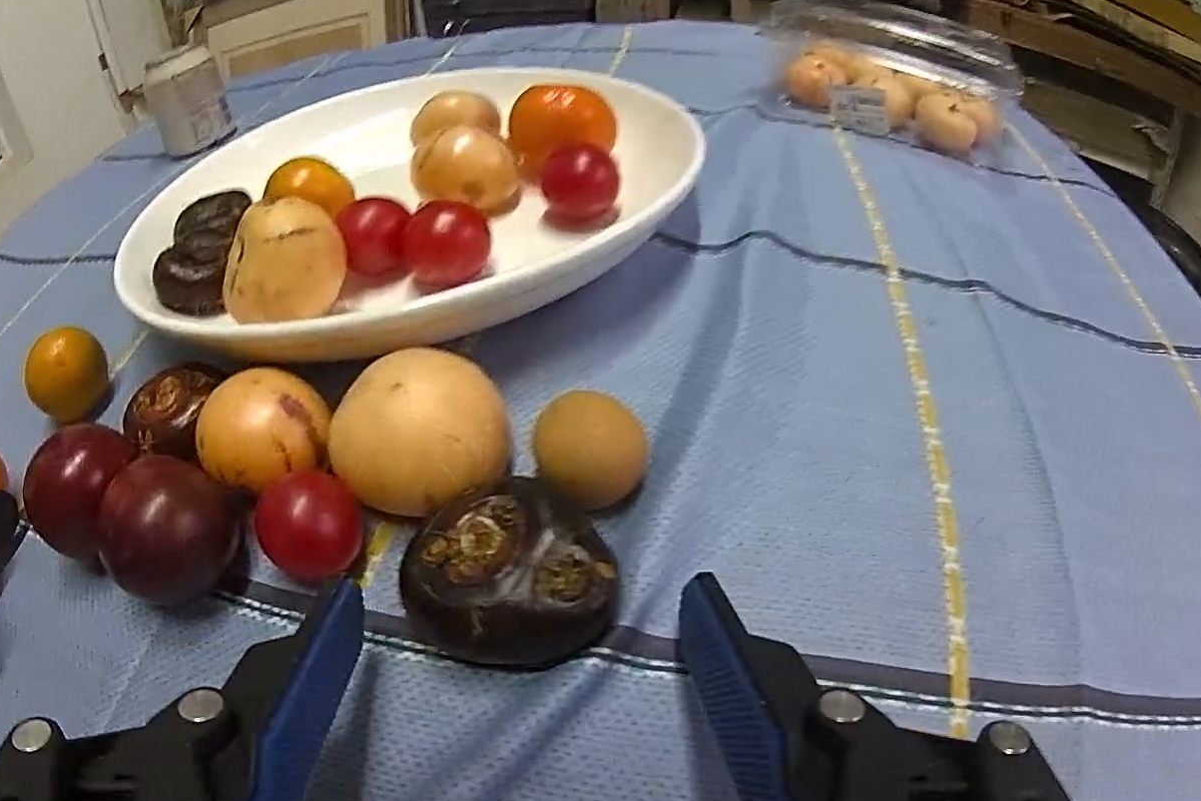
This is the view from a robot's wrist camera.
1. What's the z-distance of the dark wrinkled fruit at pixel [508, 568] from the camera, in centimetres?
12.0 centimetres
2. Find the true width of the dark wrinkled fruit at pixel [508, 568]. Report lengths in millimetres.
43 millimetres
